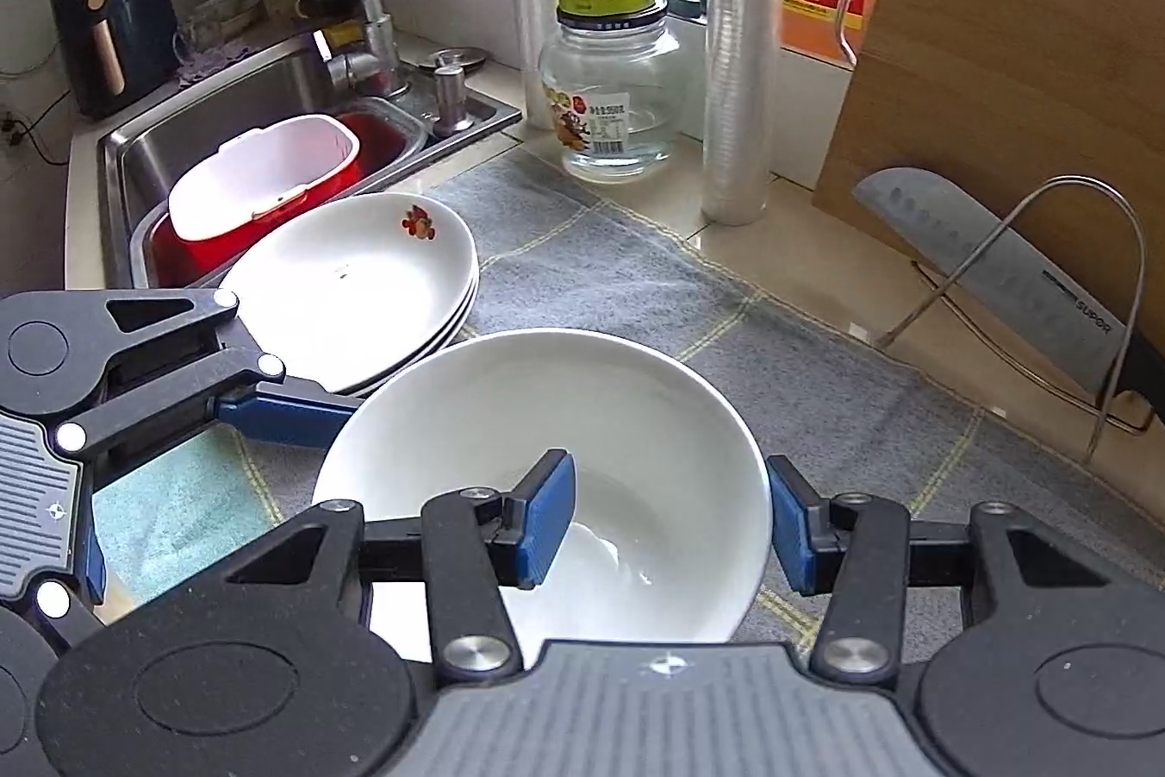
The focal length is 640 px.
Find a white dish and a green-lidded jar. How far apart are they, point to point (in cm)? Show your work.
White dish: at (663, 554), depth ≈ 15.7 cm
Green-lidded jar: at (614, 75), depth ≈ 43.8 cm
Difference in the image plane ≈ 23.8 cm
Depth difference = 43.8 - 15.7 = 28.1 cm
Total distance = √(difference in the image plane² + depth difference²) = √(23.8² + 28.1²) = 36.8 cm
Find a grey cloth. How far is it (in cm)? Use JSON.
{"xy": [859, 422], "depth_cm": 33.0}
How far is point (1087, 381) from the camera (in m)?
0.28
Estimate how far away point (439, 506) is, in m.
0.09
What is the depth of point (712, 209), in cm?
46.1
